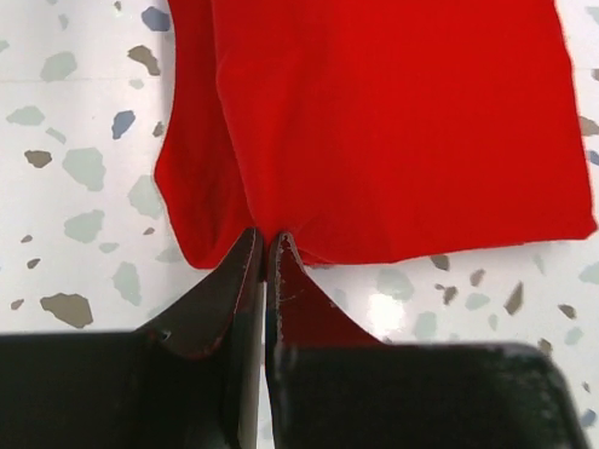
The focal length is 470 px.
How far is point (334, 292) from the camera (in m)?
0.238
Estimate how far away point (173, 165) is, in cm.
23.0
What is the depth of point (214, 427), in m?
0.057
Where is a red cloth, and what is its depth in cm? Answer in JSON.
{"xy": [375, 107], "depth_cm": 20.6}
